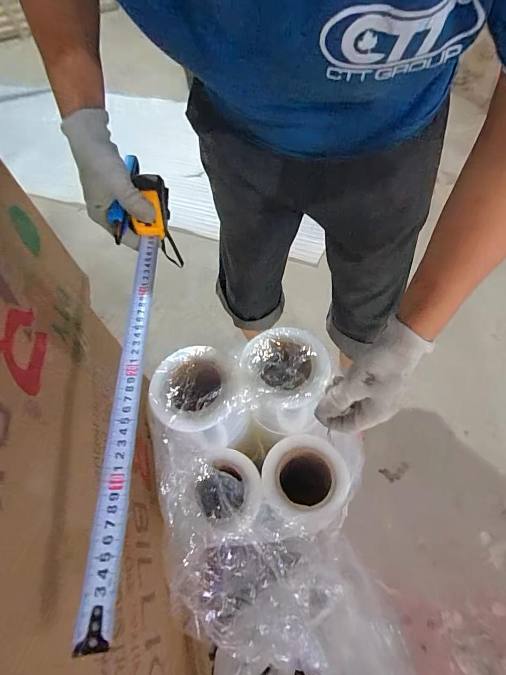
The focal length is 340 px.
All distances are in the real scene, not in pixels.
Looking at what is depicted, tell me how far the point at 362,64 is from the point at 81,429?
0.40 metres

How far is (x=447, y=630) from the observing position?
71.5 centimetres

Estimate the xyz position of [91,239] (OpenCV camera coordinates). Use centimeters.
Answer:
(-52.5, -31.9, 111.6)

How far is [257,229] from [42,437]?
1.521ft

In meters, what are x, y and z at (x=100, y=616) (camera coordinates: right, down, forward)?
(-0.099, 0.181, 0.223)

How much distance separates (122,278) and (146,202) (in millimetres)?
913

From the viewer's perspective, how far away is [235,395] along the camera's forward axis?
46.4 centimetres

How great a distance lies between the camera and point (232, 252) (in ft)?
2.23

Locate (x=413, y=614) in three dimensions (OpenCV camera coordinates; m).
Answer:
(0.342, 0.589, 0.730)

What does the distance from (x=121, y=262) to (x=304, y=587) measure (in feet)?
3.67

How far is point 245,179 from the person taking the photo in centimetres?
55.0

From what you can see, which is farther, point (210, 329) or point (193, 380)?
point (210, 329)

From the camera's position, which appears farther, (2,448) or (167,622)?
(167,622)

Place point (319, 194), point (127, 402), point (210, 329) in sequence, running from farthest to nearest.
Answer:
1. point (210, 329)
2. point (319, 194)
3. point (127, 402)

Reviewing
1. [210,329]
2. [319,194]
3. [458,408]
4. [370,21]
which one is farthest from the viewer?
[210,329]

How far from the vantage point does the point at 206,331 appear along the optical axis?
3.852 feet

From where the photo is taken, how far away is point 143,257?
0.41m

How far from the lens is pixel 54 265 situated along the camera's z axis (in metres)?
0.41

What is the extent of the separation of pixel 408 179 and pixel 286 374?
0.33 metres

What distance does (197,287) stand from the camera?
1.20 m

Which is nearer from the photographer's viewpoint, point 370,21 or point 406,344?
point 370,21

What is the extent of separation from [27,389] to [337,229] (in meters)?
0.49

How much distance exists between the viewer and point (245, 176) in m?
0.55
